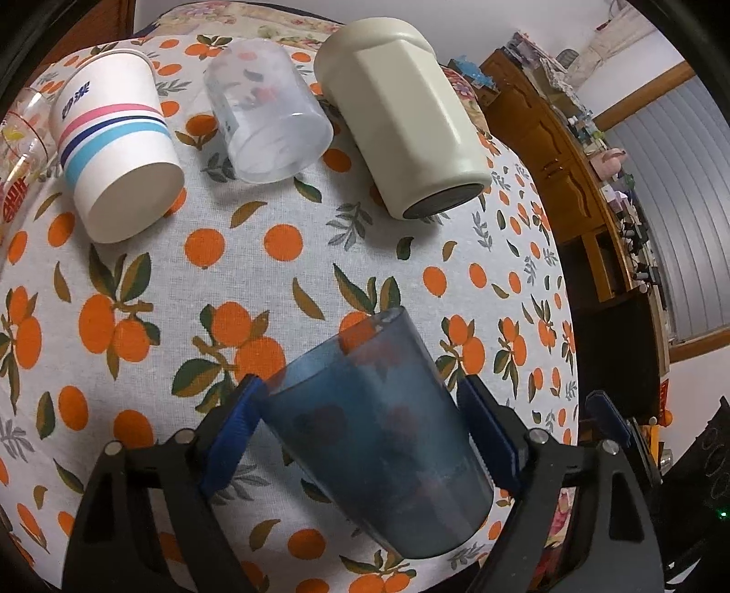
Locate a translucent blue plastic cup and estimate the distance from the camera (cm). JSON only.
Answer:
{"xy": [379, 438], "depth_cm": 7.5}

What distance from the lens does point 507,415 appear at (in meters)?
0.08

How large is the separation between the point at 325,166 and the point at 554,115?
1649 millimetres

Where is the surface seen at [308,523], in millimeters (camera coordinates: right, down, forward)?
(-28, 111, 107)

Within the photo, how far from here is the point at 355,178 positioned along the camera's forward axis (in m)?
0.17

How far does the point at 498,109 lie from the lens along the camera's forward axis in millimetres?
1331

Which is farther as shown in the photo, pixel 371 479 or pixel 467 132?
pixel 467 132

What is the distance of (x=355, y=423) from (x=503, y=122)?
6.259 ft

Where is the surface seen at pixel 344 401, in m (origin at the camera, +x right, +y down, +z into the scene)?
(-0.005, 0.027, 0.074)

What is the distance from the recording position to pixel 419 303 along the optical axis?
17.2 centimetres

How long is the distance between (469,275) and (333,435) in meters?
0.17

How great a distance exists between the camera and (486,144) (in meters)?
0.29

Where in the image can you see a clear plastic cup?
(267, 114)

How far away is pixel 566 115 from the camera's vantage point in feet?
3.47

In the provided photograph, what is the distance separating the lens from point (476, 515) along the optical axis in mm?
80

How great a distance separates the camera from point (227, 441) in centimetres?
7.2

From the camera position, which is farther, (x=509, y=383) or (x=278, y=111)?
(x=509, y=383)

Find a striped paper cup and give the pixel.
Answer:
(119, 146)

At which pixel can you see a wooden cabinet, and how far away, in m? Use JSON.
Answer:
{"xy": [570, 151], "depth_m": 0.963}

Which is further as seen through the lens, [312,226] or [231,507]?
[312,226]

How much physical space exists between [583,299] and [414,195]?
139.2 cm

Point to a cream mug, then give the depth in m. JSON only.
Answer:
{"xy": [402, 119], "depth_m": 0.124}
